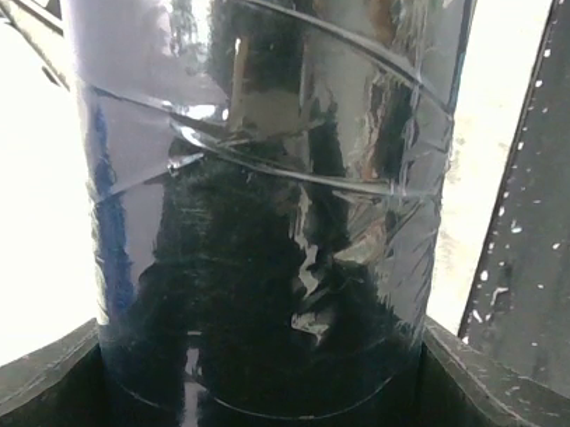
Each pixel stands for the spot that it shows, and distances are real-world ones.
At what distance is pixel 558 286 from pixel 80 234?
288 mm

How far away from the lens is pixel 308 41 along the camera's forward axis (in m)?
0.071

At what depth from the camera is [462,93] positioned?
33.4cm

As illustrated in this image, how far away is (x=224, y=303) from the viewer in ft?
0.265

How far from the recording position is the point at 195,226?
0.257 ft

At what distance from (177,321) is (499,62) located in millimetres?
312

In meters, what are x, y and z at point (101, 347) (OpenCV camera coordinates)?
(-0.035, 0.026, 0.105)

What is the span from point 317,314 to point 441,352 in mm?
36

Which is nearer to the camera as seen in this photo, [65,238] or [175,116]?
[175,116]

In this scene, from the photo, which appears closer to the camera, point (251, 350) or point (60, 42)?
point (251, 350)

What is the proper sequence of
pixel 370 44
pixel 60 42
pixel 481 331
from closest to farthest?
pixel 370 44
pixel 481 331
pixel 60 42

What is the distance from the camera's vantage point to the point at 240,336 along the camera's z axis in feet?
0.270

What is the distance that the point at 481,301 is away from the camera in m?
0.297

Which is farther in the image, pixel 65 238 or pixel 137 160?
pixel 65 238

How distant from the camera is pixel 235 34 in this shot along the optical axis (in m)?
0.071

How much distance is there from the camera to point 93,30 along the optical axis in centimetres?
7.8

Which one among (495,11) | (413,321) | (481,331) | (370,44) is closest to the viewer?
(370,44)

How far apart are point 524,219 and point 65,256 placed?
281mm

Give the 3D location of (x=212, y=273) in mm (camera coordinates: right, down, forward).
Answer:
(-11, 9, 80)

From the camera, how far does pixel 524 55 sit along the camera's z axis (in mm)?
334

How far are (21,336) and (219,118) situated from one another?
325 mm

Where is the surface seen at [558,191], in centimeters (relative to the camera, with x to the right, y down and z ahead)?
(15.4, -1.2, 30.5)

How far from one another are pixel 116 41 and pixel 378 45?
3.5cm
